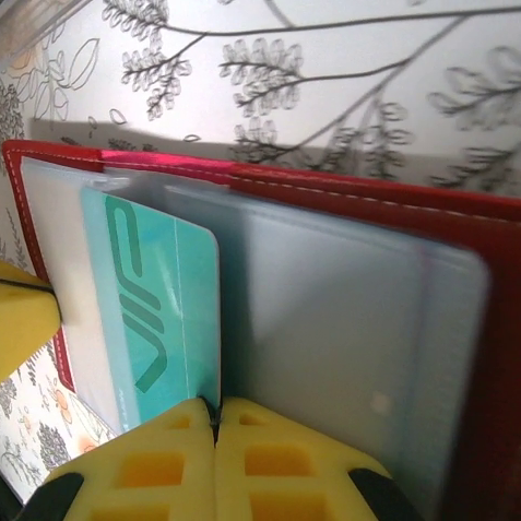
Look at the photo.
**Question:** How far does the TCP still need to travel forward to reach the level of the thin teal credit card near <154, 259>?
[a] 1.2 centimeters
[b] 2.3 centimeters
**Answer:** a

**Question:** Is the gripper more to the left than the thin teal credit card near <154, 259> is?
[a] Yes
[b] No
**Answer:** b

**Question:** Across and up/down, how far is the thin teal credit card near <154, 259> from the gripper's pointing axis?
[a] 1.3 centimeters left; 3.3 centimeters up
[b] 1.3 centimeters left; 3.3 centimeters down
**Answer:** a

